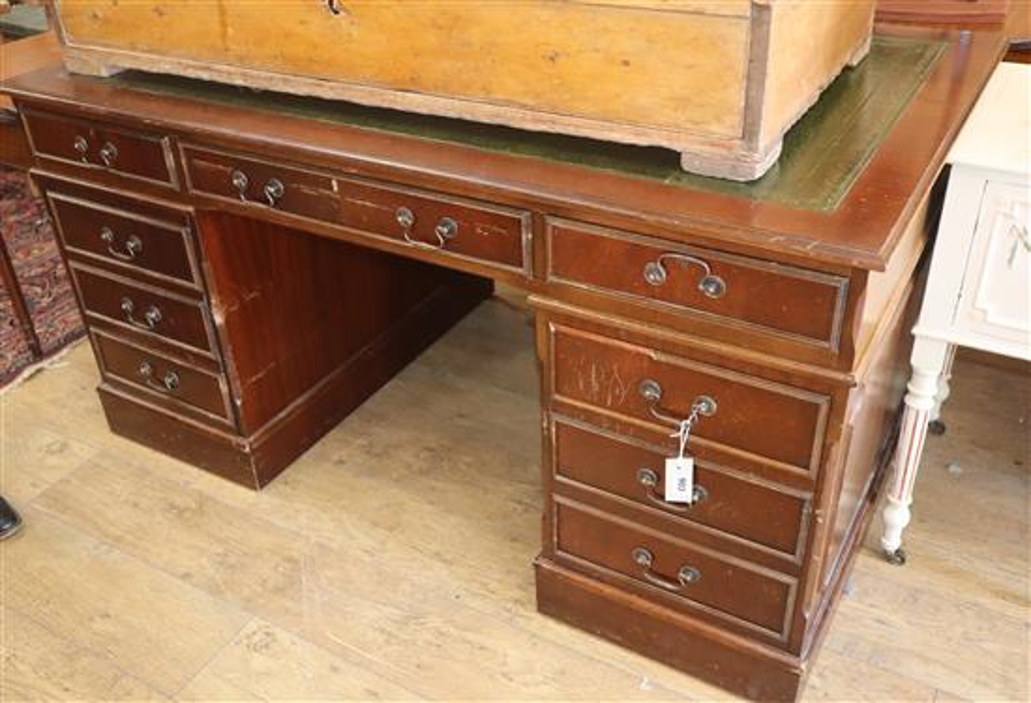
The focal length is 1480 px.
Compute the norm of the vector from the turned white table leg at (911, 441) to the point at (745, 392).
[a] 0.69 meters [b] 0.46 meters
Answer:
b
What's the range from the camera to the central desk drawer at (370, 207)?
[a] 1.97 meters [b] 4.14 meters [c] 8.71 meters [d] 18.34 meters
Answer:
a
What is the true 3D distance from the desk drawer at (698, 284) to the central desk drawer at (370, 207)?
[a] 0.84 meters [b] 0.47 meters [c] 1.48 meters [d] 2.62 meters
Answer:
b
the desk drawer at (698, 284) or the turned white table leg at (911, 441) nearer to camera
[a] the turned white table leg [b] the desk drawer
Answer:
b
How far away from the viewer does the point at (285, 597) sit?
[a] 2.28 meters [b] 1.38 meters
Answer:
a
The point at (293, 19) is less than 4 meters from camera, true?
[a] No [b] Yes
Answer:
b
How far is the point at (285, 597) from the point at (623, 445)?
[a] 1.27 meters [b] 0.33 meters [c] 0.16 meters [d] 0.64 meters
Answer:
d
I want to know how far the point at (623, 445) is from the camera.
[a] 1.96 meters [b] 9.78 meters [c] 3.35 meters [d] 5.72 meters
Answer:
a
